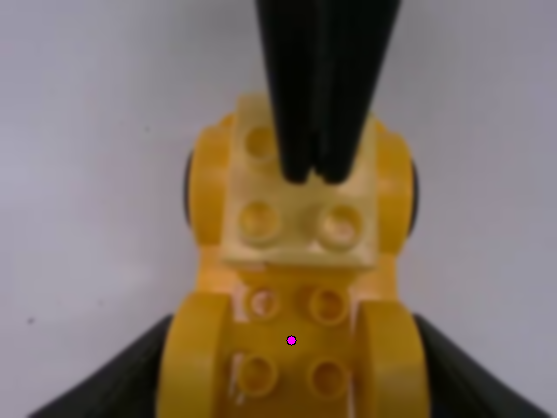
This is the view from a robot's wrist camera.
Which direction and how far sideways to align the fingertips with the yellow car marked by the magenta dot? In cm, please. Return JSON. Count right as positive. {"right_cm": 0.1}
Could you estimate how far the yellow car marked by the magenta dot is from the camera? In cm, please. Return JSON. {"answer_cm": 7.9}
